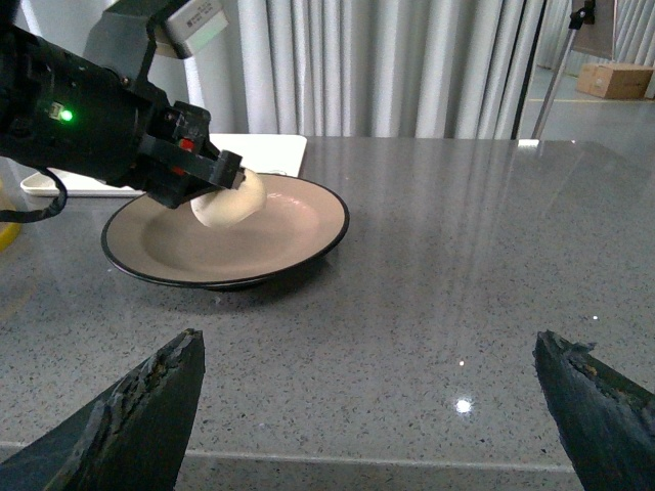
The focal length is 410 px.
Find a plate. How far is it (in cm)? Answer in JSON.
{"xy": [156, 242], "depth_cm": 37.1}
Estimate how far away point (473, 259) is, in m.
0.409
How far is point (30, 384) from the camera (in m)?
0.271
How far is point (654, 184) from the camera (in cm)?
58.6
